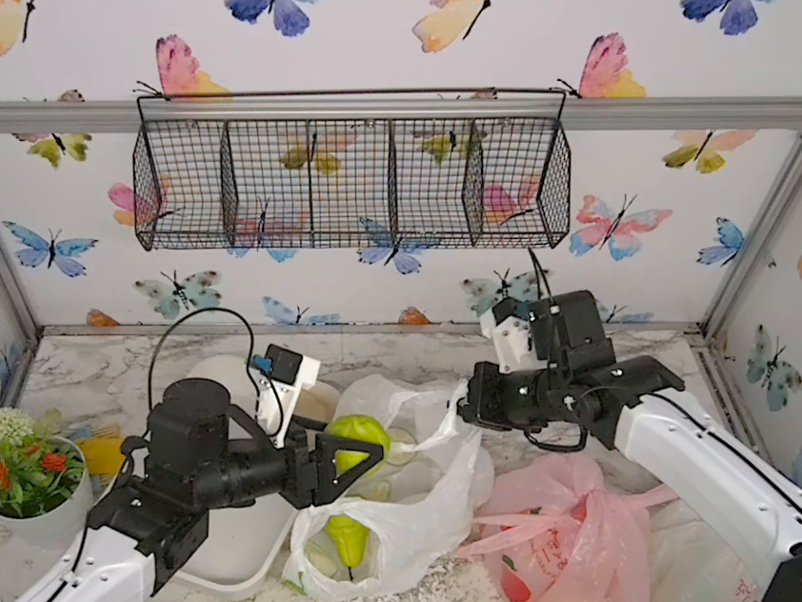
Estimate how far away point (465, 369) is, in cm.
118.4
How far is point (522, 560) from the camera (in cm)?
86.7
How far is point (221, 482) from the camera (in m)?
0.649
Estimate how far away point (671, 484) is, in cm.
58.1
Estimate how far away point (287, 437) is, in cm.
67.9
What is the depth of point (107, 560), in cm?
54.1
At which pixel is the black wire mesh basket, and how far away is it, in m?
(195, 172), 1.001 m
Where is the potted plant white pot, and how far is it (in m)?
(33, 480), 0.854 m
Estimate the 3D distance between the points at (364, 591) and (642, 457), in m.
0.349
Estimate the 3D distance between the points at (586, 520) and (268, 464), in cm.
39.2
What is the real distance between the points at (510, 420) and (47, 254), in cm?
80.1
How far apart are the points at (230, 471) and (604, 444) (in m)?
0.334
